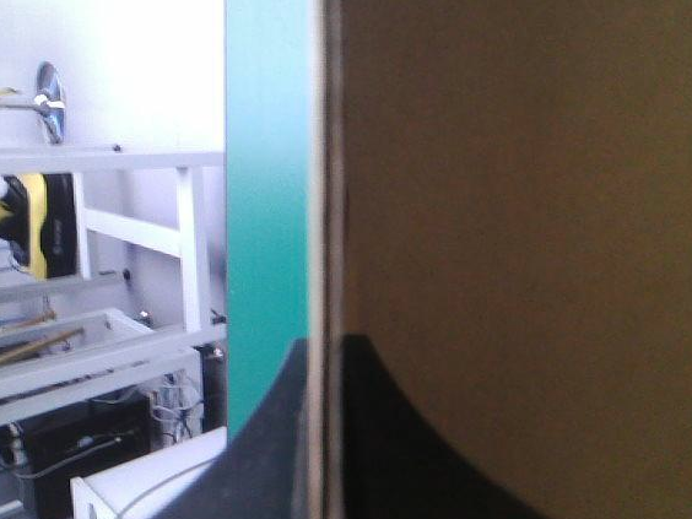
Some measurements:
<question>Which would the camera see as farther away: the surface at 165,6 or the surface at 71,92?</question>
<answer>surface at 71,92</answer>
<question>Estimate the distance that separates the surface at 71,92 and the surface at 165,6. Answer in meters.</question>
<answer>1.11</answer>
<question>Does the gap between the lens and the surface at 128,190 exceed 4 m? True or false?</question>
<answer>False.</answer>
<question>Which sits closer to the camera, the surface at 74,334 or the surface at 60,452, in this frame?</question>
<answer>surface at 60,452</answer>
